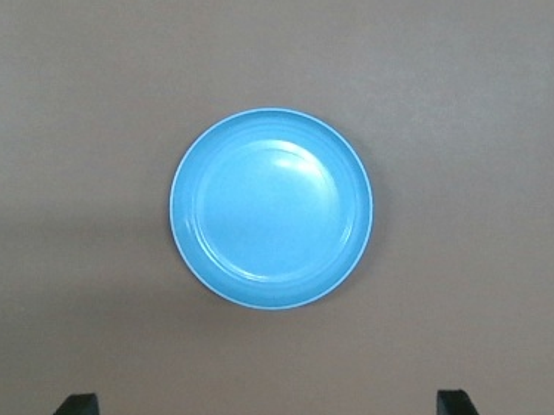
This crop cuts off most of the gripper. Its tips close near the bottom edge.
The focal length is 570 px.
(1) Which direction and how far sideways to align the fingertips with the blue plate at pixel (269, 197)? Answer in a sentence.
Solution: Lining my fingers up with the blue plate takes a sideways move of 2.3 cm to the left.
(2) My hand camera: how far up or down to the blue plate from my aim? Answer in a sentence.
Solution: To bring the jaws onto the blue plate vertically in the wrist view, the gripper should travel 0.6 cm up.
(3) The blue plate — how far ahead of the fingertips along the approach axis? Answer in a sentence.
Solution: The forward offset of the blue plate from the gripper's fingertips along the gripper's pointing direction is 41.1 cm.
